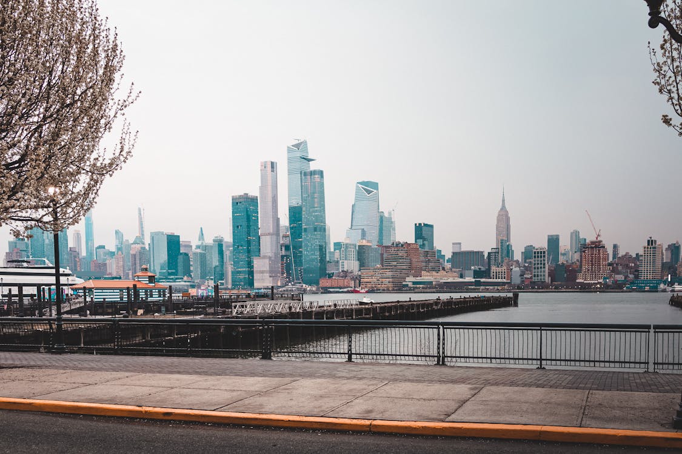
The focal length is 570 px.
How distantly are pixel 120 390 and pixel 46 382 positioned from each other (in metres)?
2.62

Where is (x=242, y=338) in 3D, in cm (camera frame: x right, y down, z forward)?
(-866, 987, 5009)

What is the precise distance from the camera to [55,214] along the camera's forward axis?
54.8 feet

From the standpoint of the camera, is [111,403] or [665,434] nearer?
[665,434]

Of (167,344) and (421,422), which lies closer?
(421,422)

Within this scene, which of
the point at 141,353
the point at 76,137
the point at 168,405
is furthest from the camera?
the point at 141,353

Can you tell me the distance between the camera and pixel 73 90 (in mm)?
15539

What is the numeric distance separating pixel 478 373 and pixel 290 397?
5239 mm

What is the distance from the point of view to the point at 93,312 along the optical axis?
2830 inches

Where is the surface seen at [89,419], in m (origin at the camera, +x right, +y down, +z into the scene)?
(-4.54, 3.47, 10.25)

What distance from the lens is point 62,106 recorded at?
1545 centimetres

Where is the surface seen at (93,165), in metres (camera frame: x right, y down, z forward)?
(-7.57, -1.88, 17.33)

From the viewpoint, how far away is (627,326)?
1560cm

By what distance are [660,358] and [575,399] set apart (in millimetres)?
31569

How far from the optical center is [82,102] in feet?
52.1

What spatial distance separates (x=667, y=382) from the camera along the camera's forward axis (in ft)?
41.0

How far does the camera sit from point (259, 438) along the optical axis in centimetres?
873

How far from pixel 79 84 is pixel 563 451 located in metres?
14.7

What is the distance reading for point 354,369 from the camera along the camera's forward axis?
48.8 ft

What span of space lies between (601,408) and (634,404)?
2.46ft

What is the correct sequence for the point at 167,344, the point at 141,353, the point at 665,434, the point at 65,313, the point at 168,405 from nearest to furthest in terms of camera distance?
the point at 665,434 < the point at 168,405 < the point at 141,353 < the point at 167,344 < the point at 65,313

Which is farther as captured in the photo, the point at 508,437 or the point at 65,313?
the point at 65,313

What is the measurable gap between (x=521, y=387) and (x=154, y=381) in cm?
824
